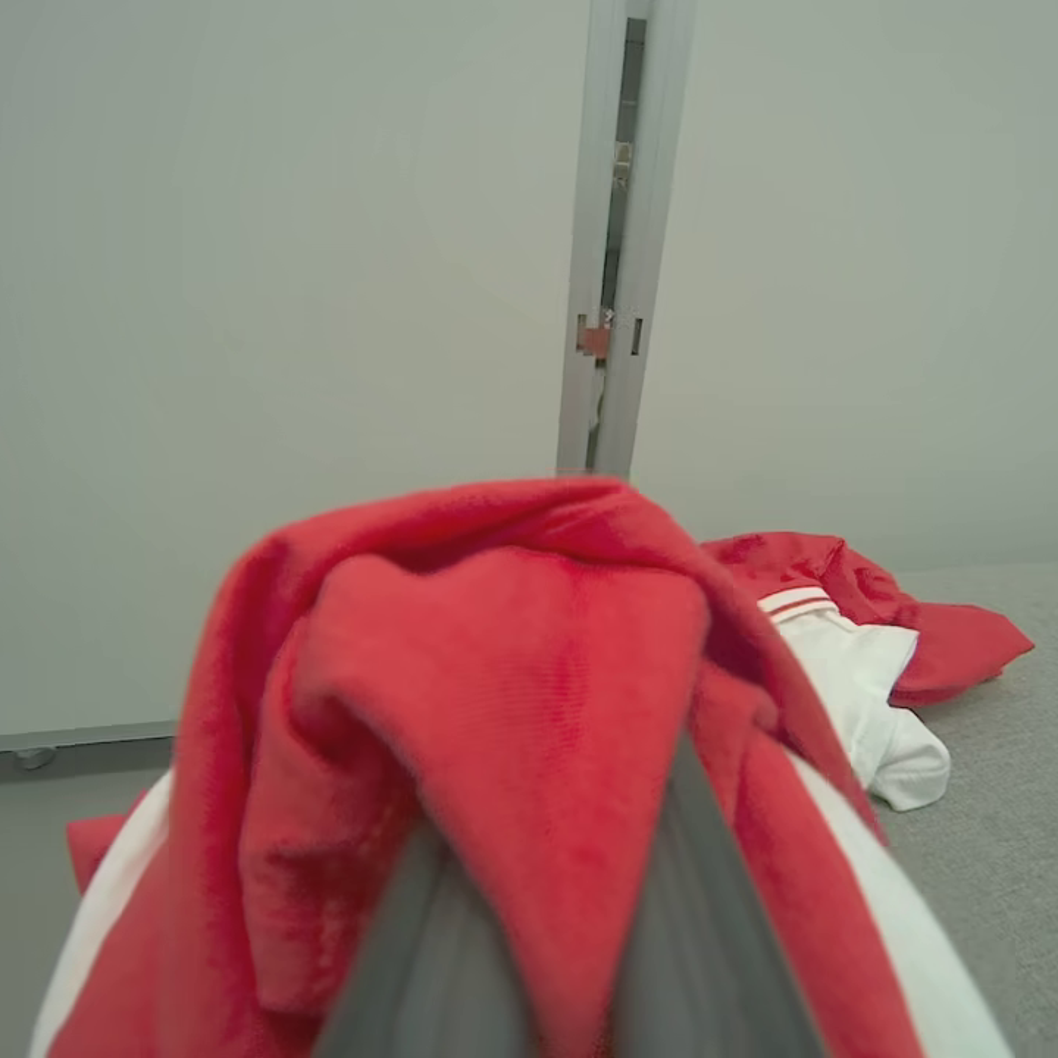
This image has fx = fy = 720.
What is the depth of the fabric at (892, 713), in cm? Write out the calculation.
Real span ~ 11.8 cm
Opposite edges: (822, 591), (939, 796)
Span in the image = sqrt((939 - 822)**2 + (796 - 591)**2) = 236 px
Depth = focal length * real span / span in the image = 720 * 11.8 / 236 = 36.0 cm
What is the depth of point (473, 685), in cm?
7.5
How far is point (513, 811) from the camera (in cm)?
6.6
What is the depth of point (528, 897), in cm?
6.1
